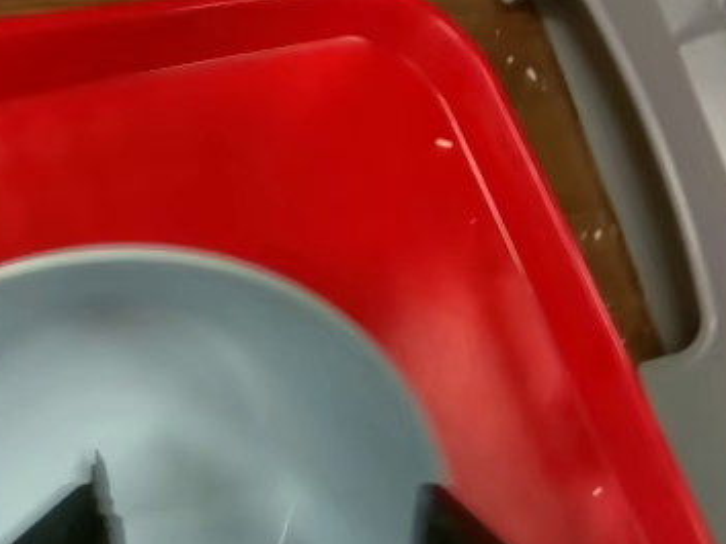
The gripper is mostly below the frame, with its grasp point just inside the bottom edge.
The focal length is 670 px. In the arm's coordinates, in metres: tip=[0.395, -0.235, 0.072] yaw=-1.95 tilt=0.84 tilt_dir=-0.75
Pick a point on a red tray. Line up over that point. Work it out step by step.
Red tray: at (271, 126)
Where the gripper would land: (145, 508)
Error right in the image ≈ 0.034 m
Error up in the image ≈ 0.116 m
Image right, in the arm's axes = (cos(yaw), sin(yaw)) = (cos(-1.95), sin(-1.95)) = (-0.370, -0.929)
Image up, in the arm's axes = (-sin(yaw), cos(yaw)) = (0.929, -0.370)
Move = error right × image right + error up × image up = 0.034 × (-0.370, -0.929) + 0.116 × (0.929, -0.370) = (0.095, -0.075) m
Target = tip + move = (0.395, -0.235) + (0.095, -0.075) = (0.490, -0.310) m
Distance to move = √(0.095² + (-0.075)²) = 0.121 m
Already lined up (within 0.02 m)? 0.121 ≥ 0.02, so no
